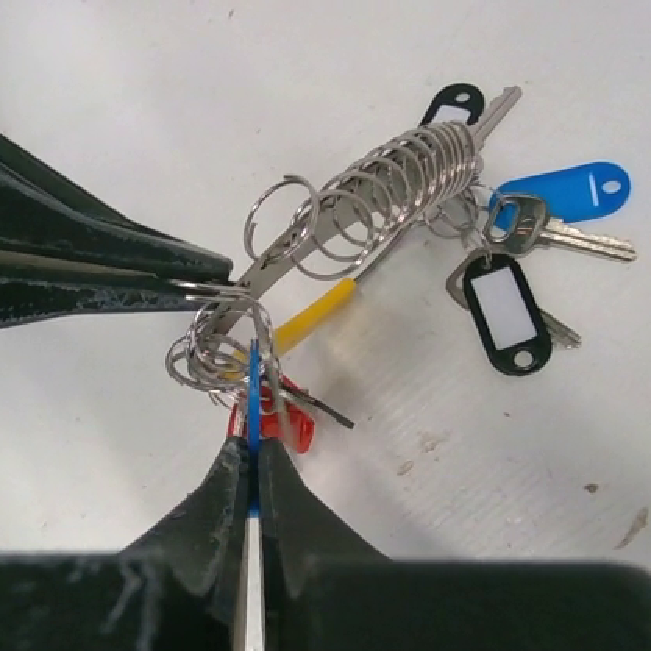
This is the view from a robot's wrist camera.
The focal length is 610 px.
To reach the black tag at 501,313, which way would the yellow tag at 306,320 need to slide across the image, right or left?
Right
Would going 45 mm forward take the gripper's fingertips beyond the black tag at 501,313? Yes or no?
No
